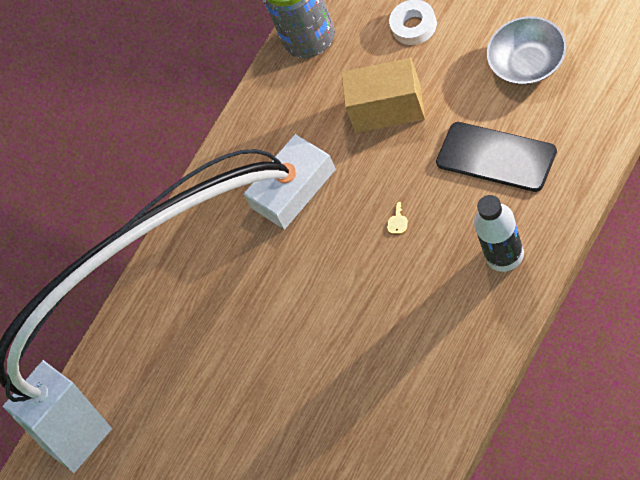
| true distance the bottle at (498, 234) to the bowl at (526, 50) (feet) | 1 |
| distance camera to the point at (482, 137) (feet) | 8 |
| camera-to-bowl at (526, 50) distance (feet) | 9 |
| the phone at (496, 156) observed depth (feet) | 8 |
| the bottle at (498, 234) distance from lens (feet) | 8 |
| lens-to-point at (364, 283) distance (feet) | 8 |
| the point at (92, 411) depth (from camera) (feet) | 8 |
